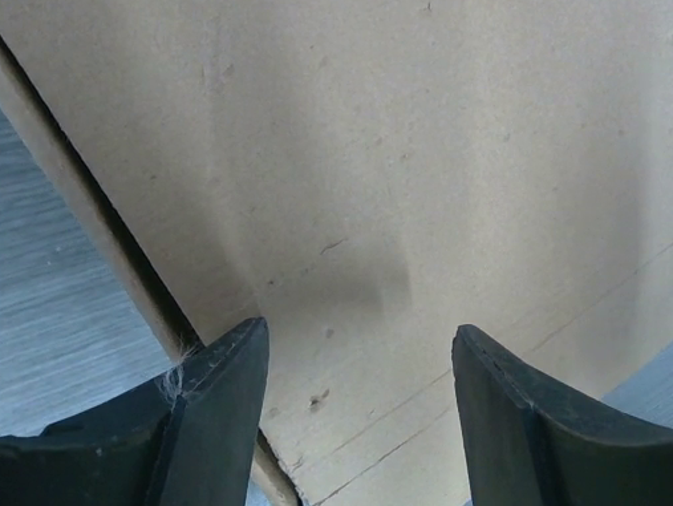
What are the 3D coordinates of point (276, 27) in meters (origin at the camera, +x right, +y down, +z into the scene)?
(-0.015, -0.055, 0.130)

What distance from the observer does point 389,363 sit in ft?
0.573

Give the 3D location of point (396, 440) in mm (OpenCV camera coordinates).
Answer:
(22, 68, 186)

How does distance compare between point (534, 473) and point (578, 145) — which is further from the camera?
point (578, 145)

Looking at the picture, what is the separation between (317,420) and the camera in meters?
0.169

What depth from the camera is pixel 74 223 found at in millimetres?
180

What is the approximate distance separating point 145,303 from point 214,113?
52 millimetres

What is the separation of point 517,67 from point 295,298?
101mm

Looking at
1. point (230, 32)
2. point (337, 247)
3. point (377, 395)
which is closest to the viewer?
point (230, 32)

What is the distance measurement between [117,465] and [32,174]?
5.53 inches

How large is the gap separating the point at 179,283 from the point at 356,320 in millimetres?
56

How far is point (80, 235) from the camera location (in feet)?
0.595

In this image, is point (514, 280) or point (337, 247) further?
point (514, 280)

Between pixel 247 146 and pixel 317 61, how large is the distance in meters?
0.029

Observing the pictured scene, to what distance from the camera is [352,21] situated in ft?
0.451

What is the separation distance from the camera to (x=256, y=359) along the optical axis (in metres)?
0.134

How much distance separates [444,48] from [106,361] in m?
0.161

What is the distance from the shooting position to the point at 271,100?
5.27 inches

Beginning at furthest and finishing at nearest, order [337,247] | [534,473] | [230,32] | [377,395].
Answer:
[377,395] → [337,247] → [230,32] → [534,473]

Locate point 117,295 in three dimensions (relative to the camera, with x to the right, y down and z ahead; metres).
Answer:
(-0.079, 0.016, 0.192)

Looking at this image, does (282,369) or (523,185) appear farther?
(523,185)

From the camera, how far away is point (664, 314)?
0.777 ft

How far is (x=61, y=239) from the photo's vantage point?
179 millimetres
